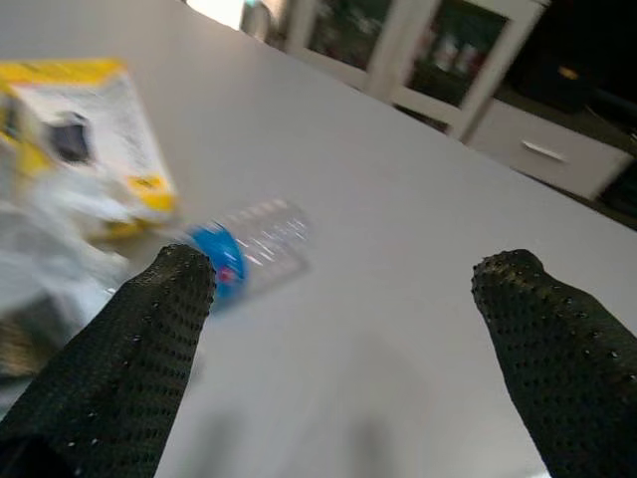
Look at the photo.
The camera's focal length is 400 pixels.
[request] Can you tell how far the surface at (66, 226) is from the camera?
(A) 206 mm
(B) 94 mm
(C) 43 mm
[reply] A
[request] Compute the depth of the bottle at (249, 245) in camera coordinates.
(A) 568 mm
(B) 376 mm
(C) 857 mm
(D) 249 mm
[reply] D
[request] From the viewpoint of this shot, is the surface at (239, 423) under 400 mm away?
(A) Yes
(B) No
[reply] A
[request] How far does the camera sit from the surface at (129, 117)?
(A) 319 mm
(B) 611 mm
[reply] A
